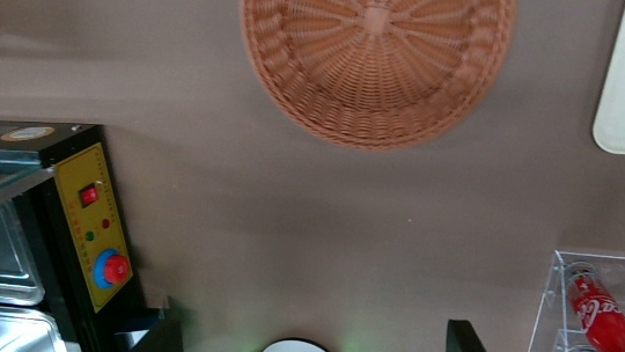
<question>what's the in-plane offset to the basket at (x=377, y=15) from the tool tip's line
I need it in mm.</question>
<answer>45 millimetres right, 184 millimetres up</answer>
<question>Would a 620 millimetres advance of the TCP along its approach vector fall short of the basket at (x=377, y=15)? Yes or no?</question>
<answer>no</answer>
